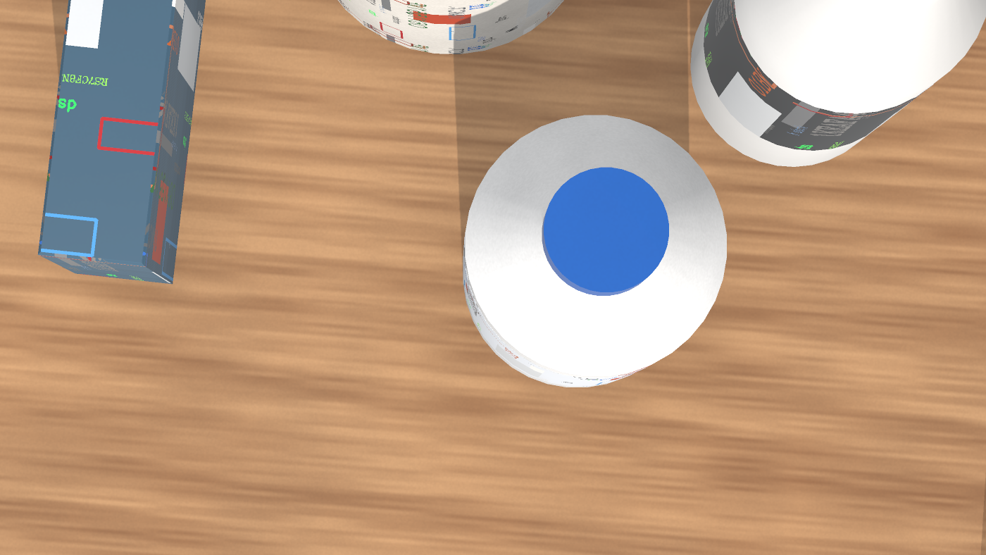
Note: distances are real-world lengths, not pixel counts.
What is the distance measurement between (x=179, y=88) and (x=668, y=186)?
0.509 feet

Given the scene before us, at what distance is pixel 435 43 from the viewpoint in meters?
0.726

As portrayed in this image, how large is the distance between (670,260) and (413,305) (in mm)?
136

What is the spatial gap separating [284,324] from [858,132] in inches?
7.07

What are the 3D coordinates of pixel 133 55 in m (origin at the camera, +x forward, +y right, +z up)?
(0.679, -0.096, 0.059)

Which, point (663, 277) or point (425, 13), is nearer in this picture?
point (663, 277)

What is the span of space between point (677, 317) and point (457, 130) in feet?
0.443

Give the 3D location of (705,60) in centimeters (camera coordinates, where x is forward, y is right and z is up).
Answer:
(71.1, 5.9, 6.1)

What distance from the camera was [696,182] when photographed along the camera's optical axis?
25.39 inches

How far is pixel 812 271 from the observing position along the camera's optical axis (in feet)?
2.454

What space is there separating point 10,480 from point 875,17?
0.303m

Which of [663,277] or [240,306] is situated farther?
[240,306]

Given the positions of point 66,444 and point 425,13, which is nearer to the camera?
point 425,13

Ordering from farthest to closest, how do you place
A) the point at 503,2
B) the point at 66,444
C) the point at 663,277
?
the point at 66,444, the point at 503,2, the point at 663,277

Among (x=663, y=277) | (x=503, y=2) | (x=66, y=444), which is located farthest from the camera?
(x=66, y=444)

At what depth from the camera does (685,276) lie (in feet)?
2.081

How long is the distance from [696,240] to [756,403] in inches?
4.75

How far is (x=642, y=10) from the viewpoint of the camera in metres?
0.753

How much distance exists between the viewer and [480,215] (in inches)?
25.36

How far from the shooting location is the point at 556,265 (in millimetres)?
604

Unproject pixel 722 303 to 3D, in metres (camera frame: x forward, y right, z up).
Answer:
(0.747, 0.068, -0.008)

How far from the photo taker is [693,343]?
74.6cm

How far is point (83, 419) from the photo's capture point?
0.741 m
